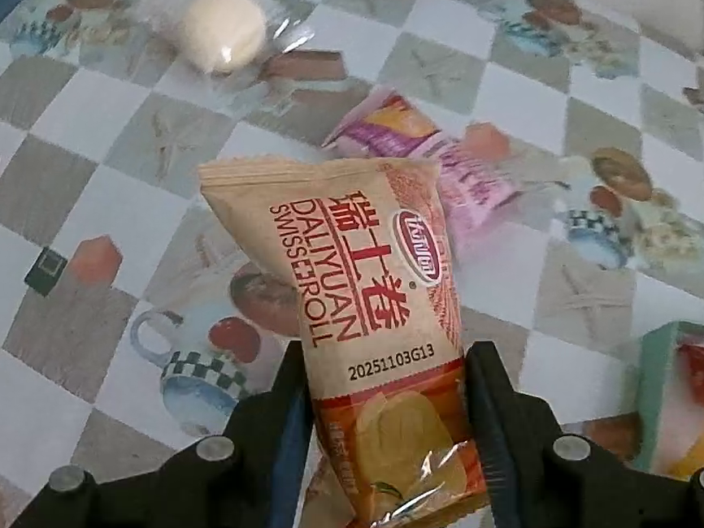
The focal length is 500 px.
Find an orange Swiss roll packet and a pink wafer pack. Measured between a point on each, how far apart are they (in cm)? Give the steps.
Orange Swiss roll packet: pixel (354, 231), depth ~ 11.0 cm
Pink wafer pack: pixel (381, 125), depth ~ 26.5 cm
Gap across the image ~ 5.6 cm
Depth gap = 26.5 - 11.0 = 15.5 cm
Total distance = sqrt(gap across the image**2 + depth gap**2) = sqrt(5.6**2 + 15.5**2) = 16.5 cm
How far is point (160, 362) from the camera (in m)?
0.224
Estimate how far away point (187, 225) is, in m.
0.258
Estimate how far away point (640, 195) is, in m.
0.321
